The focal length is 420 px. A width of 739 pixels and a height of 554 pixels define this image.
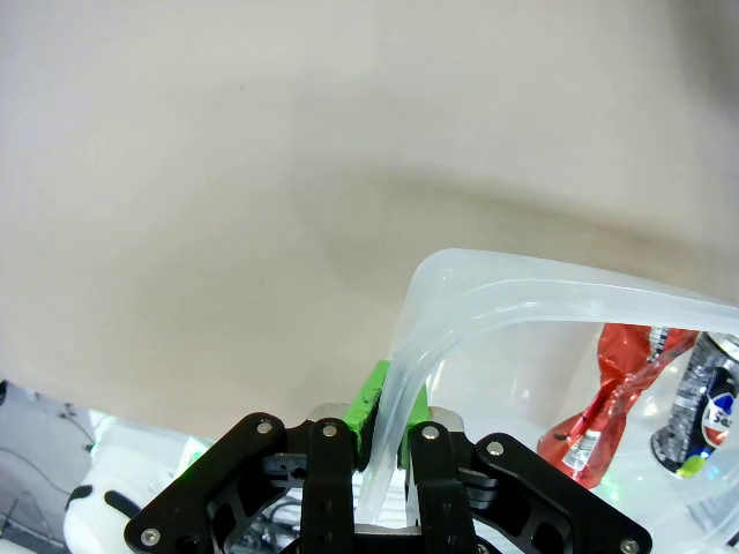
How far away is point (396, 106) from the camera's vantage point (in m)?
0.309

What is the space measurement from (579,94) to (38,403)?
1970 mm

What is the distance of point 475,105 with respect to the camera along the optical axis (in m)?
0.304

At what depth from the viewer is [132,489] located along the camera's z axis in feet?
1.437

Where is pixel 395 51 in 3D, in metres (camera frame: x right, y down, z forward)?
(0.028, -0.184, 0.293)

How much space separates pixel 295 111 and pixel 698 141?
15.98 inches

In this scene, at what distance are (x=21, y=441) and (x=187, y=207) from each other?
1963mm

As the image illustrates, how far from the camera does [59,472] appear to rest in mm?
1460

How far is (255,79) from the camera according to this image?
0.286m

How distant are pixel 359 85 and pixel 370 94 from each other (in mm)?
10

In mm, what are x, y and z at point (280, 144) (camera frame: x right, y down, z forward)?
(-61, -108, 305)

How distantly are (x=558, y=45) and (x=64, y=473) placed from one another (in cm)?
222.4

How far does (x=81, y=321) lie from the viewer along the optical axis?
12.35 inches

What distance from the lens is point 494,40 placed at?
0.277m

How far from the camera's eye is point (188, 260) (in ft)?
1.035

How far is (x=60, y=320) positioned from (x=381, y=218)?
301 mm

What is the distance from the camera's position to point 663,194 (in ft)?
1.092

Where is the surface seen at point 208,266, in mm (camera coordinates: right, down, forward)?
(-121, -16, 320)
